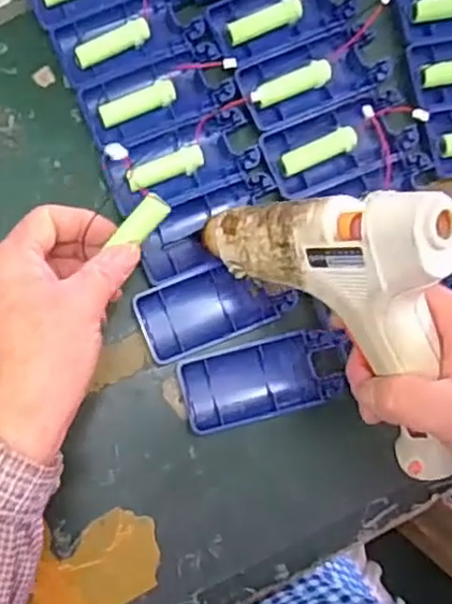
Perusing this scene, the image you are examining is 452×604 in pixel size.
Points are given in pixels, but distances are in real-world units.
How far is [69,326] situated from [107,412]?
0.402 feet

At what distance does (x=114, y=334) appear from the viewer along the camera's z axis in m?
0.430

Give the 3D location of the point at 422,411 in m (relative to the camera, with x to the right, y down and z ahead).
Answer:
(0.084, 0.048, 0.323)

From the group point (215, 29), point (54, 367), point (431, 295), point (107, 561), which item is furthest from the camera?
point (215, 29)

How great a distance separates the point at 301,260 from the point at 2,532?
0.190m

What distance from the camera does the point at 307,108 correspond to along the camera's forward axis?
45.6 cm

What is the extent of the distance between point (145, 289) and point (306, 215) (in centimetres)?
12.8

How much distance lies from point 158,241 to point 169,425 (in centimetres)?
11.4

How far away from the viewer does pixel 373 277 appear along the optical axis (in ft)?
1.069

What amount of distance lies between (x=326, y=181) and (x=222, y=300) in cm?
10.1

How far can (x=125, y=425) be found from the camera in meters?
0.424

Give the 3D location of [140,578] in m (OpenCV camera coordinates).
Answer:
(-0.052, 0.164, 0.412)

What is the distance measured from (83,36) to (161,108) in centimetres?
6.8

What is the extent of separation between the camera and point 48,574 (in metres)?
0.405

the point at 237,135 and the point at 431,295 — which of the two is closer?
the point at 431,295

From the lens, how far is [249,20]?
0.455 metres

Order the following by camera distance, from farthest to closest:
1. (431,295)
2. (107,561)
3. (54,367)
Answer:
(107,561), (431,295), (54,367)

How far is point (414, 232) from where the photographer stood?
11.90 inches

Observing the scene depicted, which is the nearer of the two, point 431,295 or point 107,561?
point 431,295

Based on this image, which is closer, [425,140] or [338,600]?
[338,600]

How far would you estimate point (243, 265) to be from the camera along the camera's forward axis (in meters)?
0.389

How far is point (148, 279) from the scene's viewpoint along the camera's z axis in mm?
431

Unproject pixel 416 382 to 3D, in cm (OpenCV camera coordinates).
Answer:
(8.2, 3.5, 32.6)
